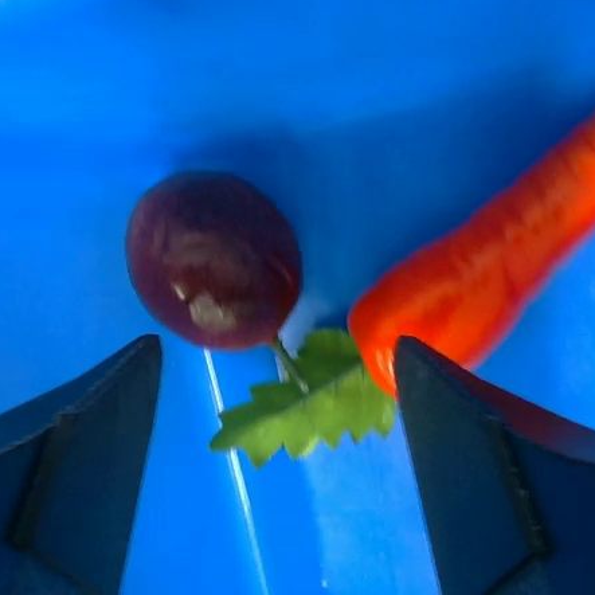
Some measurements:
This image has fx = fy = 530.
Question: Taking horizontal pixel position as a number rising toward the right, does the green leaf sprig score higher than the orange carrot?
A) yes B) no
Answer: B

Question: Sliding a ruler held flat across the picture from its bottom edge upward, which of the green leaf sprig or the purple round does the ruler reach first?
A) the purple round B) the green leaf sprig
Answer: B

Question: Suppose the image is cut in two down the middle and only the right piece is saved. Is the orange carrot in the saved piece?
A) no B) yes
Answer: B

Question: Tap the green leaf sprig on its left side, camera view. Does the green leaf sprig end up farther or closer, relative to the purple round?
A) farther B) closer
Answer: A

